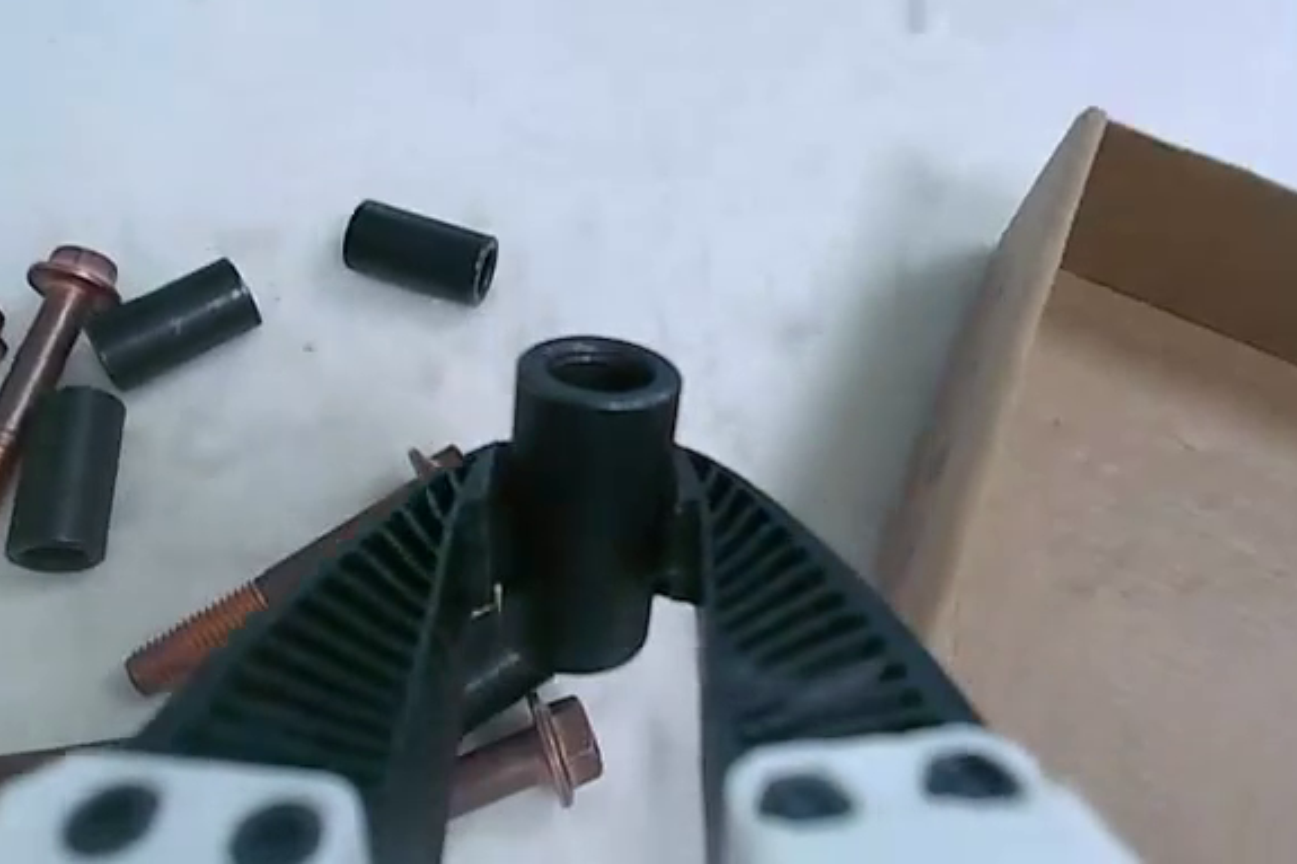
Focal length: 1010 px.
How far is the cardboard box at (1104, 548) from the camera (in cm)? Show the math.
Actual span ≈ 14.9 cm
Endpoints: (1104, 118), (1104, 813)
Span in the image = 813 - 118 = 695 px
Distance = focal length × actual span / span in the image = 1010 × 14.9 / 695 = 21.7 cm
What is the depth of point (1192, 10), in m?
0.344
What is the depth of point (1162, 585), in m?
0.227
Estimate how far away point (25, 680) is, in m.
0.203
